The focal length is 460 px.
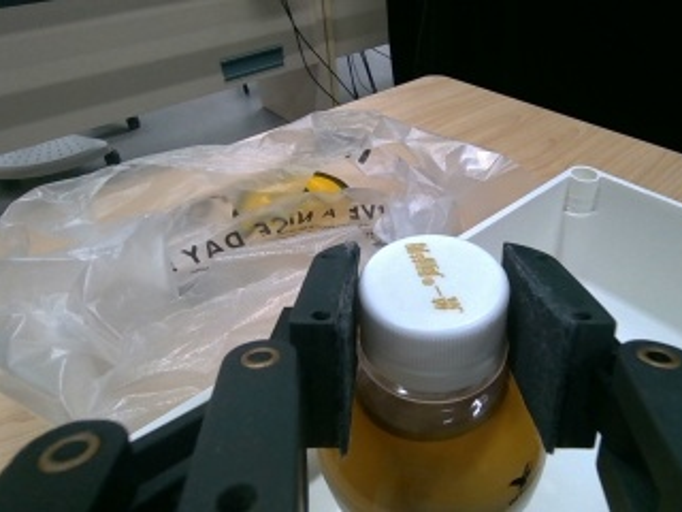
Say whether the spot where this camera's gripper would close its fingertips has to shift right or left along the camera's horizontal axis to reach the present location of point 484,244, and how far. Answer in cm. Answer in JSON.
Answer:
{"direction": "right", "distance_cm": 5.8}

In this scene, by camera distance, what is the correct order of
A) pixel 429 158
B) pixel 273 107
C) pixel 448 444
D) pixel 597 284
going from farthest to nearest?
pixel 273 107 → pixel 429 158 → pixel 597 284 → pixel 448 444

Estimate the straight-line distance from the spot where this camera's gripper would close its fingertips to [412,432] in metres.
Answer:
0.04

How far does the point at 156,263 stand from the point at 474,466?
0.816 ft

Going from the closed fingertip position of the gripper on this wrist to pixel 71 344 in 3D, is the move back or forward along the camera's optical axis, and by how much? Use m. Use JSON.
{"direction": "forward", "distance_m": 0.097}

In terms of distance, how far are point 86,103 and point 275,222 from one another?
119.5 cm

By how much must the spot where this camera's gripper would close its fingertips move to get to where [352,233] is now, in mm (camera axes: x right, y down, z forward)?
(-10, -24, 248)

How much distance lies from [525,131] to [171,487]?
0.52 m

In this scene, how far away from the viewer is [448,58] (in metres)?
1.49

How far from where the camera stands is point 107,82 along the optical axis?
129.3cm

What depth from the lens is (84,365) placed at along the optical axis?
198 mm

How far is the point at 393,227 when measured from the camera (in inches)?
13.50

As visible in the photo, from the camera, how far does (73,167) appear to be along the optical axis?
1.72 m

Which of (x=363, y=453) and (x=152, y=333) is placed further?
(x=152, y=333)

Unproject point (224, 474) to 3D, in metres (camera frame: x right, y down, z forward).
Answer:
(-0.012, 0.022, 0.048)

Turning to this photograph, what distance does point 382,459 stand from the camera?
8.4 cm

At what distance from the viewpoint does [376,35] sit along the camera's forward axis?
5.563ft

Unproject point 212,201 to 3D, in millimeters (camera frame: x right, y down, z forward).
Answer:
(-93, -40, 345)

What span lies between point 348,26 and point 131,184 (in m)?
1.50

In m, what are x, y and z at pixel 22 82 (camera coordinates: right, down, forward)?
(-0.777, -0.427, 1.193)

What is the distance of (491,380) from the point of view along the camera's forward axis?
8.3 centimetres

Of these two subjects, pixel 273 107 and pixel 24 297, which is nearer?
pixel 24 297

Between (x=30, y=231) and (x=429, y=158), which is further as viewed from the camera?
(x=429, y=158)

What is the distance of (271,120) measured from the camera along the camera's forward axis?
203.3cm

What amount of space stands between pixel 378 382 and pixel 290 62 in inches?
63.95

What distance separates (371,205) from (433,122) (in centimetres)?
22.5

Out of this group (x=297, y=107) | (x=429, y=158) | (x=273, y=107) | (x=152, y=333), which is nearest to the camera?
(x=152, y=333)
